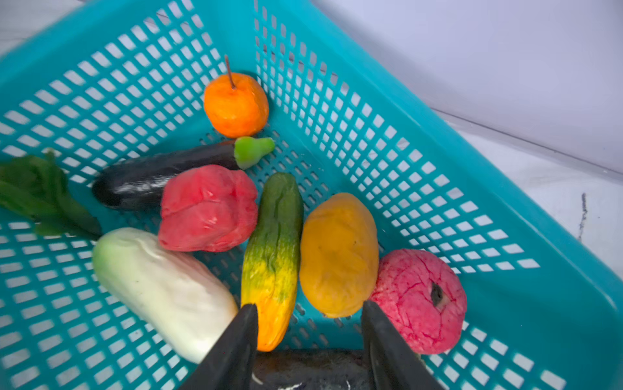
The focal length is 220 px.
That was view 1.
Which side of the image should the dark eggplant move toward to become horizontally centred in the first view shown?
right
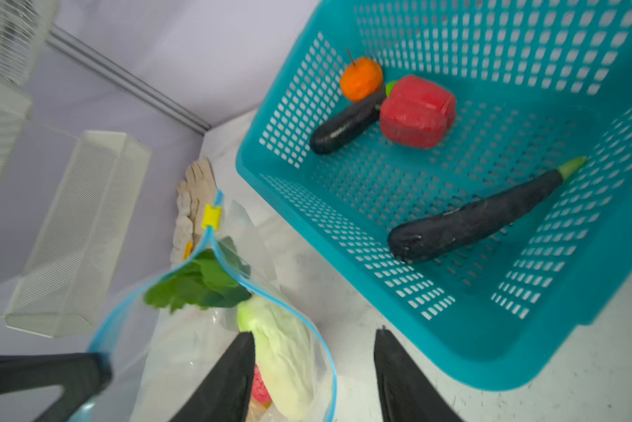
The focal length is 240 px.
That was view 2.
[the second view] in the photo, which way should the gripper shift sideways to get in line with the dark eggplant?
right
